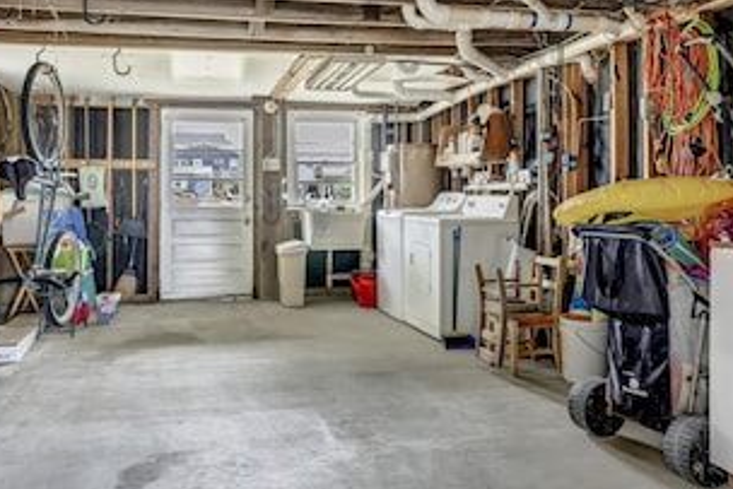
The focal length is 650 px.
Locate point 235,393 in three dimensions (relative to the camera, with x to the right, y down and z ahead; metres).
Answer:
(-0.81, 0.89, 3.95)

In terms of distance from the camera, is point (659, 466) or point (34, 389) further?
point (34, 389)

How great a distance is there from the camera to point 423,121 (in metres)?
7.68

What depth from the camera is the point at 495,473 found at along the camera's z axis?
2.92 meters

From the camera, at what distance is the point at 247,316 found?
6.44 m

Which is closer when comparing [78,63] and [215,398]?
[215,398]

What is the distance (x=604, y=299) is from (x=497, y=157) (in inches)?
108

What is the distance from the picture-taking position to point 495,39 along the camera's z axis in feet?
15.9

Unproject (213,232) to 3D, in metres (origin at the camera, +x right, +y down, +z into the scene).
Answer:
(-1.82, -0.16, 7.50)

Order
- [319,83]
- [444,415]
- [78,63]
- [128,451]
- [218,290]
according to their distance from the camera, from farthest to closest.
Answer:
[218,290] → [319,83] → [78,63] → [444,415] → [128,451]

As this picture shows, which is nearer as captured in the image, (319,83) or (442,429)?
(442,429)

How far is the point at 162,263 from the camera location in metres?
7.29

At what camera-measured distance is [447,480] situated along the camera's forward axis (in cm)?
283

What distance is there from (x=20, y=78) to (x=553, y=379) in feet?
17.7

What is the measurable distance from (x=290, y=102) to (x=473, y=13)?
4.15 metres

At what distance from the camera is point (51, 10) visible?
141 inches

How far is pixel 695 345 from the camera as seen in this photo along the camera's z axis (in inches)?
118

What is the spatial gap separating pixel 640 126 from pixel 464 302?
190 cm

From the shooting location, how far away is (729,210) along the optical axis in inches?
118

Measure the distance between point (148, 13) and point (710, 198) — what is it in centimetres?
317

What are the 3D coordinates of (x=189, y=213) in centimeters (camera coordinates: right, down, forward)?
(-209, -38, 741)

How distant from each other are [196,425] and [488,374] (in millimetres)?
1993

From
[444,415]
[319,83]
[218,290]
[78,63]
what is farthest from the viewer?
[218,290]
